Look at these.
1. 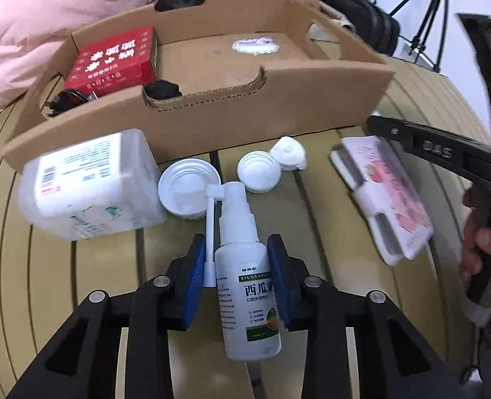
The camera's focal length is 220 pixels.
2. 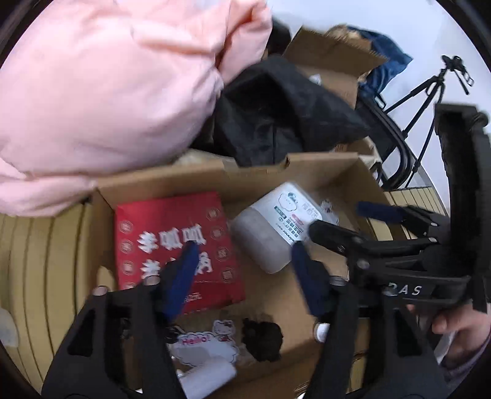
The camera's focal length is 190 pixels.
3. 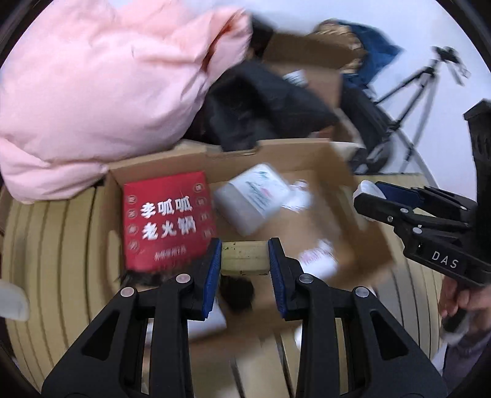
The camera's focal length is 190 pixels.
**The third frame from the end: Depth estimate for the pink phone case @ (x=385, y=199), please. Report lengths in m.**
0.136 m

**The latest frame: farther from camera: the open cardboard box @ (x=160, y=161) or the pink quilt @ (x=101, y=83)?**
the open cardboard box

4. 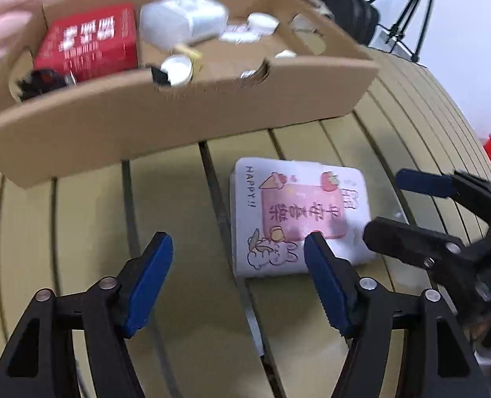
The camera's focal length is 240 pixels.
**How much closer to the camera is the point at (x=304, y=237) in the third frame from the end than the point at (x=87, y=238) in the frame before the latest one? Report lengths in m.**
0.025 m

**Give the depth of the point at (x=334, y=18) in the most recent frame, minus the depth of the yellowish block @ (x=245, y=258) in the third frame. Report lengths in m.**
0.220 m

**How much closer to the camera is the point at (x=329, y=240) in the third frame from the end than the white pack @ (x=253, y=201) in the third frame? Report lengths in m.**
0.079 m

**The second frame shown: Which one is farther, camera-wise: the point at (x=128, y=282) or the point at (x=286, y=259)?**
the point at (x=286, y=259)

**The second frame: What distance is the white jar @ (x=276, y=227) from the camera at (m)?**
0.163 m

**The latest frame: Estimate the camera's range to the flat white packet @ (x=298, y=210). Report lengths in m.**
0.148 m

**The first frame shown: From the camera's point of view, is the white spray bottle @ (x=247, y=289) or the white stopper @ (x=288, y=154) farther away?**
the white stopper

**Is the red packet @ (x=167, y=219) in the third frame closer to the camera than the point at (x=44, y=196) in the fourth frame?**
no

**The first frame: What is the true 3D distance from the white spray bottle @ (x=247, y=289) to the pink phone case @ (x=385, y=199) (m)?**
0.114 m

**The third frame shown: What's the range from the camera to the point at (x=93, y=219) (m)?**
0.204 m

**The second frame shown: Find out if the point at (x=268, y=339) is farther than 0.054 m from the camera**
yes

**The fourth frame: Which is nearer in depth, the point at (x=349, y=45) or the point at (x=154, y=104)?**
the point at (x=154, y=104)

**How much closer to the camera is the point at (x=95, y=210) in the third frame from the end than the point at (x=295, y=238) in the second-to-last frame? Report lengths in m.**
0.119 m

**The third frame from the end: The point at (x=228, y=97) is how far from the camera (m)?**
0.210 m

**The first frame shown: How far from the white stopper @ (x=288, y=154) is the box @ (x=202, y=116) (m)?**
0.067 m

